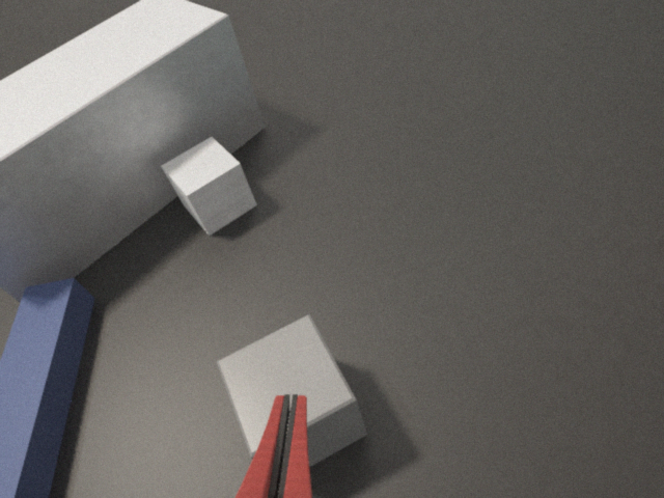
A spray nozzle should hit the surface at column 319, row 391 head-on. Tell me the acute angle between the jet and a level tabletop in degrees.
around 90 degrees
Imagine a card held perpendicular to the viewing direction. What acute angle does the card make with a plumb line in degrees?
around 51 degrees
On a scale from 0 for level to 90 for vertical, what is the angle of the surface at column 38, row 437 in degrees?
around 90 degrees
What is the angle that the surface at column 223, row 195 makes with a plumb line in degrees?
around 0 degrees
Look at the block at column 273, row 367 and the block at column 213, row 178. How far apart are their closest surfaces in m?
around 0.097 meters
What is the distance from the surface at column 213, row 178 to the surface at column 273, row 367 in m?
around 0.115 meters
